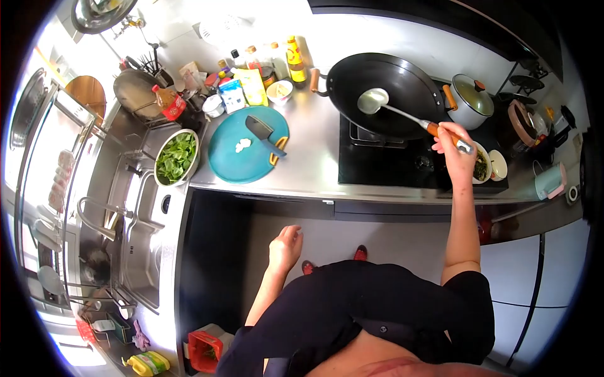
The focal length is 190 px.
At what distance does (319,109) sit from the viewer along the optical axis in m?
0.814

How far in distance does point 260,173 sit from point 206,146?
1.018 feet

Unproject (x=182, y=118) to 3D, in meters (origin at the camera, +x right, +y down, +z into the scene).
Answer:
(-0.549, -0.273, 0.750)

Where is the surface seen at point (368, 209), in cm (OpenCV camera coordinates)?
(36.7, 17.6, 98.4)

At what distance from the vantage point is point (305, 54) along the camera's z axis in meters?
0.701

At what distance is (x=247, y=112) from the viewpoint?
0.810 m

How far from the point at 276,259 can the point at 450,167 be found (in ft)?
1.371

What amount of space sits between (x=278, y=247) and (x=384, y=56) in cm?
70.6

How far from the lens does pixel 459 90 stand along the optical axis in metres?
0.463

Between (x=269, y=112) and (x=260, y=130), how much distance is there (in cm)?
10.1

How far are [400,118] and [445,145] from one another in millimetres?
398

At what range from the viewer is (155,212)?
0.873m

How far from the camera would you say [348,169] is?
67.3cm

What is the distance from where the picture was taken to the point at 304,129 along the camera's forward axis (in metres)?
0.757

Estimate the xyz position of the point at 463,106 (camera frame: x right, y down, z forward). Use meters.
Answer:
(0.581, -0.253, 0.471)

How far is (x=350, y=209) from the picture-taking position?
3.498 ft

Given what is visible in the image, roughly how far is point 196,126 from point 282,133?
0.451m

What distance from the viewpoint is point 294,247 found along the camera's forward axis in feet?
1.476
